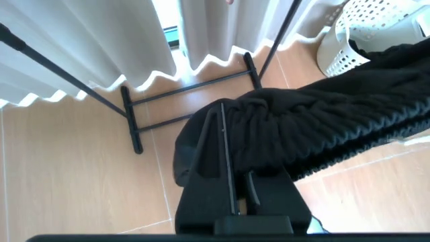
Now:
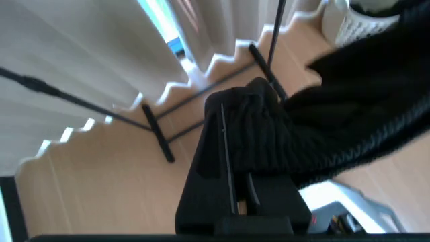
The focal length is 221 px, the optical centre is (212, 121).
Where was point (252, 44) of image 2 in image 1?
[247, 54]
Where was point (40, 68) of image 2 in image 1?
[11, 18]
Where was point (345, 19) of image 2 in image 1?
[341, 52]
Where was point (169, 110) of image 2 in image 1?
[148, 99]
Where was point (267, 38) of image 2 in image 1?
[263, 52]
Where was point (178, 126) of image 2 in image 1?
[155, 118]
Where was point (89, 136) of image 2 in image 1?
[54, 108]
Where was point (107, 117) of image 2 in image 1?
[79, 93]
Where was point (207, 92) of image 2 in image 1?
[193, 89]
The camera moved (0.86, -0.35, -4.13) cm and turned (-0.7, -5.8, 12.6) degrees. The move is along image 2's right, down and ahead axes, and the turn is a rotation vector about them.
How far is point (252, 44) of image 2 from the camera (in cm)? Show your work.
In image 1: (247, 54)
Lens distortion: small
With the camera's turn undone = (247, 54) rotated by (0.7, 5.8, -12.6) degrees = (254, 41)
Parallax in y = 41 - 44 = -3 px, too small to triangulate
Depth ≈ 132.8 cm
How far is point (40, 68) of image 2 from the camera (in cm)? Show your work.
In image 1: (11, 18)
Lens distortion: small
With the camera's turn undone = (11, 18) rotated by (0.7, 5.8, -12.6) degrees = (32, 64)
Parallax in x = 32 - 40 = -8 px, too small to triangulate
Depth ≈ 77.7 cm
